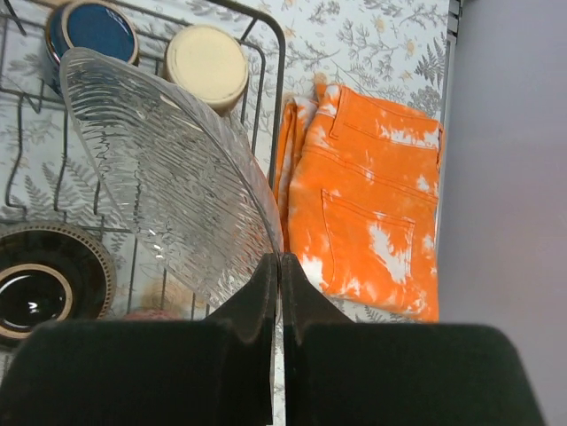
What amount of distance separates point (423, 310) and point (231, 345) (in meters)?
0.442

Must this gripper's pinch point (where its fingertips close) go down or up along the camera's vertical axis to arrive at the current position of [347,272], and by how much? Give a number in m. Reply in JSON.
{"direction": "down", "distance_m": 0.038}

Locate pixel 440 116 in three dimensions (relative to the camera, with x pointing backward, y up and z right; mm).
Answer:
(-527, 152, 239)

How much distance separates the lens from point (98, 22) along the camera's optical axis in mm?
245

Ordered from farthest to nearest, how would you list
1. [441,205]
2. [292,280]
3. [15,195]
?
[441,205], [15,195], [292,280]

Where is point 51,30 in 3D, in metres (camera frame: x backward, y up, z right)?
(-0.239, 0.129, -0.161)

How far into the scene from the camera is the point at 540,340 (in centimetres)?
41.3

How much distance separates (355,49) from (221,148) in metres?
0.390

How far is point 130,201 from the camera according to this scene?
0.627ft

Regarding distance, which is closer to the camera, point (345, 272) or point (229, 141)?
point (229, 141)

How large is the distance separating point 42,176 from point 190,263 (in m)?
0.219

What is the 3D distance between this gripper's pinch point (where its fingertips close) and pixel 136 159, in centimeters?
9.1

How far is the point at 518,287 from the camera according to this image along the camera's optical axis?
442mm

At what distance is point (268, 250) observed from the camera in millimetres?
154

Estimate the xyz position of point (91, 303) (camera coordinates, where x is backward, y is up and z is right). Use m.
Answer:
(-0.274, -0.069, -0.153)

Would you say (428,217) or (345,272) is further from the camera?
(428,217)

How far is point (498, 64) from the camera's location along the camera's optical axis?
0.503 m

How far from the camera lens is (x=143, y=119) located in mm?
161

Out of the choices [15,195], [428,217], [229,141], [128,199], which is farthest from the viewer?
[428,217]

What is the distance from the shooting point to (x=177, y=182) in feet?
0.568

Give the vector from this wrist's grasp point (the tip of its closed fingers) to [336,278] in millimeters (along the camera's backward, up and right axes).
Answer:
(-202, -43, 54)

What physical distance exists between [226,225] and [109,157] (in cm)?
7.2

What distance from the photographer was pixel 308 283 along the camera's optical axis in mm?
108

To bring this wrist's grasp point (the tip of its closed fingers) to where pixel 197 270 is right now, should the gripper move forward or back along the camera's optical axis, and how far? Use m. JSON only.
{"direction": "forward", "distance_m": 0.047}

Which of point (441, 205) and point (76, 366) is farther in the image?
point (441, 205)

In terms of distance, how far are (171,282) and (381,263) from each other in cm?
23.6

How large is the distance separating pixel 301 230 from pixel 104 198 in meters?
0.196
